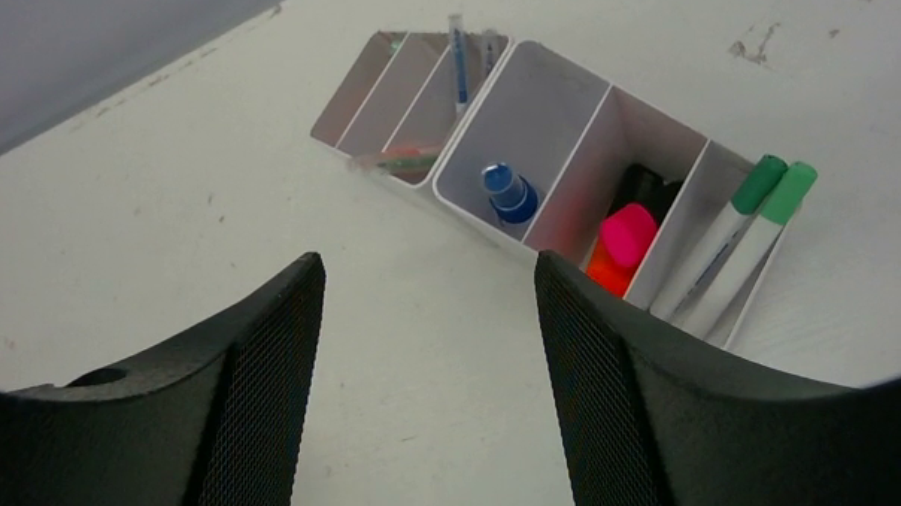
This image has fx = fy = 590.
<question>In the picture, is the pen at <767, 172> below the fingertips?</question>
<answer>Nope.</answer>
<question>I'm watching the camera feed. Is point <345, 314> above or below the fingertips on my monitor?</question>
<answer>Point <345, 314> appears below the fingertips in the picture.</answer>
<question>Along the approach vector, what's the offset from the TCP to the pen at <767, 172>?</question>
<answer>Approximately 9.9 cm.</answer>
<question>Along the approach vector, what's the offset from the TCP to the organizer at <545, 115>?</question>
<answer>Approximately 15.5 cm.</answer>
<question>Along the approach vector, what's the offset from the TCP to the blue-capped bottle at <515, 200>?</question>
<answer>Approximately 9.7 cm.</answer>
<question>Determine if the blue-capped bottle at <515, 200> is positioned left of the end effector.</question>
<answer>Nope.</answer>
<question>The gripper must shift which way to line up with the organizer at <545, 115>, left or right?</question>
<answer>Right!</answer>
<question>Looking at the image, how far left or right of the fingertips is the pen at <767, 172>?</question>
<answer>Something like 15.9 cm right.</answer>
